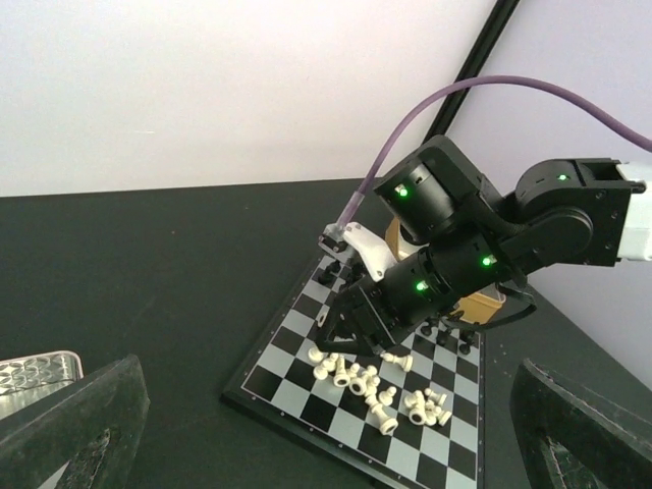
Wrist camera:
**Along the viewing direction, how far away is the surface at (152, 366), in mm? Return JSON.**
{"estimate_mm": 393}

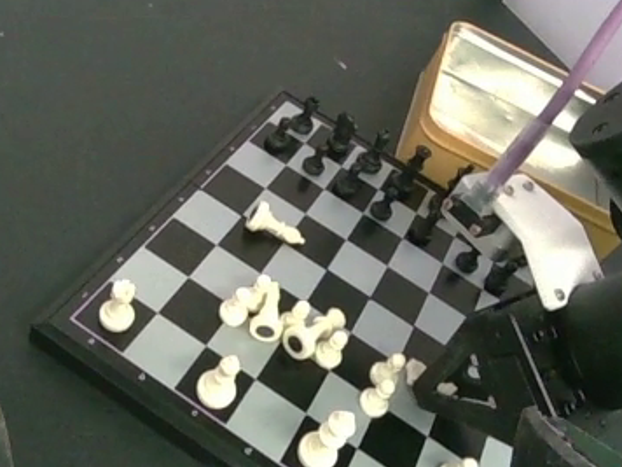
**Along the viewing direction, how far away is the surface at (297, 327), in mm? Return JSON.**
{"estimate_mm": 372}

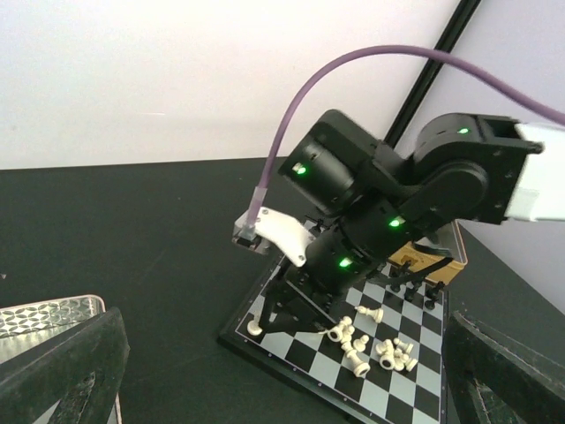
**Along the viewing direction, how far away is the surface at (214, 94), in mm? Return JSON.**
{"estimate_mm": 606}

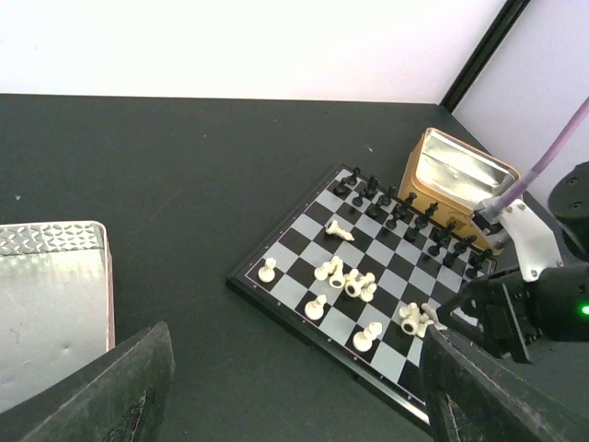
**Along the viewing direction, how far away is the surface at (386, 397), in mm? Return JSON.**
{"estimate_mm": 352}

